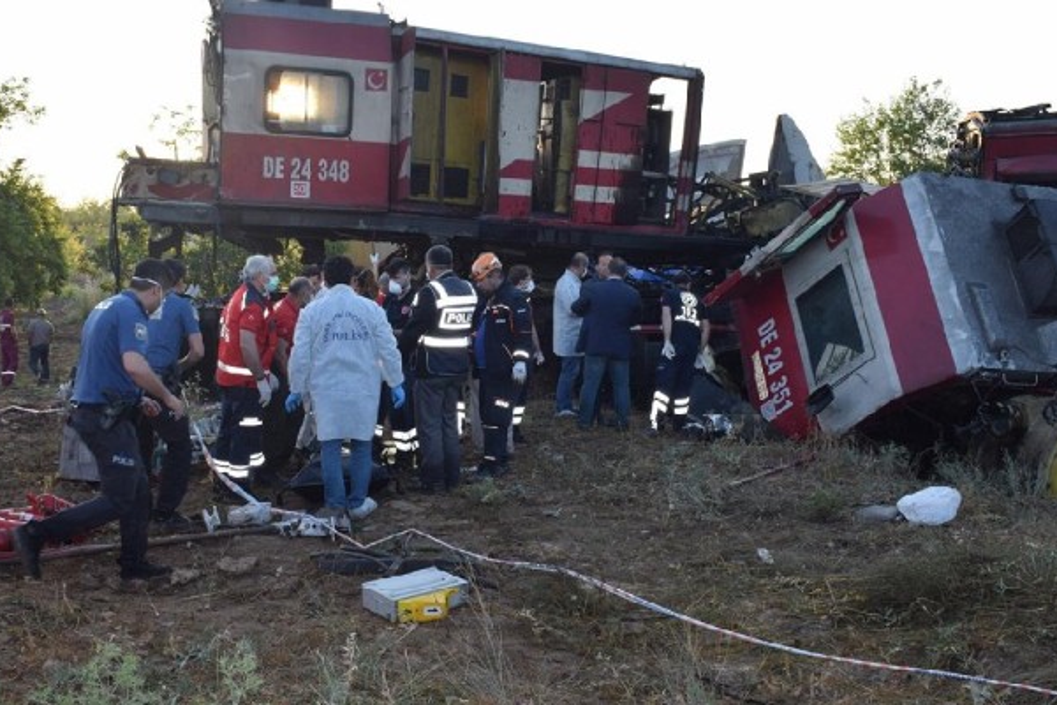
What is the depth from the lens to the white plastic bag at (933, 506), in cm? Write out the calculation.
Edges: (895, 505), (961, 505)
Physical size across the line of sight ≈ 40.0 cm
Apparent size = 961 − 895 = 66 px
Focal length ≈ 1060 px
Depth = focal length × physical size / apparent size = 1060 × 40.0 / 66 = 642.4 cm
